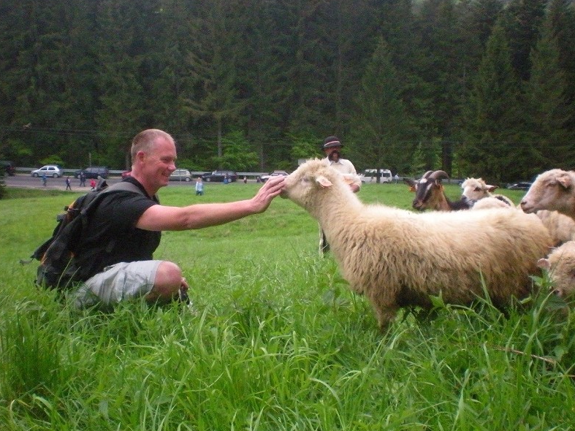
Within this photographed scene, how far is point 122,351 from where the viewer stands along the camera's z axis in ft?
8.83

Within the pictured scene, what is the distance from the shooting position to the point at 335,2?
365 inches

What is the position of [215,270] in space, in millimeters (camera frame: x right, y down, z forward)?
(-838, 639, 5762)

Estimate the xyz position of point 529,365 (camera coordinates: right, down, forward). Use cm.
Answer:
(103, 64, 214)

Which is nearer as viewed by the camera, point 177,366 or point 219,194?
point 177,366

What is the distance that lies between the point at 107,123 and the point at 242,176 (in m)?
2.29

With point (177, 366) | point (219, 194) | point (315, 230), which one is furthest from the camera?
point (315, 230)

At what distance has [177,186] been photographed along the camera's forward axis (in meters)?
6.91

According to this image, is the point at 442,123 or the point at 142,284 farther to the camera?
the point at 442,123

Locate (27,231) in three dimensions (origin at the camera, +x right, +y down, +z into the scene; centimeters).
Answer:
(-338, 21, 643)

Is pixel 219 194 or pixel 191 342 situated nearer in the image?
pixel 191 342

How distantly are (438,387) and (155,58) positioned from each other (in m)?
7.36

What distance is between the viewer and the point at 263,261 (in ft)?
19.8

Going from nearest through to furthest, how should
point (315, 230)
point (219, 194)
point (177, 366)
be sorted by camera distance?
1. point (177, 366)
2. point (219, 194)
3. point (315, 230)

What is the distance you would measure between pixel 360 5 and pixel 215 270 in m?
6.06

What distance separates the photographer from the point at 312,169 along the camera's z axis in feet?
12.3

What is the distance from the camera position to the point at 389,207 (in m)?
3.54

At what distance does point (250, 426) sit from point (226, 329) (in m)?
0.92

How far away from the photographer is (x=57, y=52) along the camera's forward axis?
24.7ft

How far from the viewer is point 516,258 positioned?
310 cm

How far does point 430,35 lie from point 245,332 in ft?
24.0

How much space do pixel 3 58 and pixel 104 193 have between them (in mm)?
5209

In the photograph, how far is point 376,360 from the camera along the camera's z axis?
2.47 meters
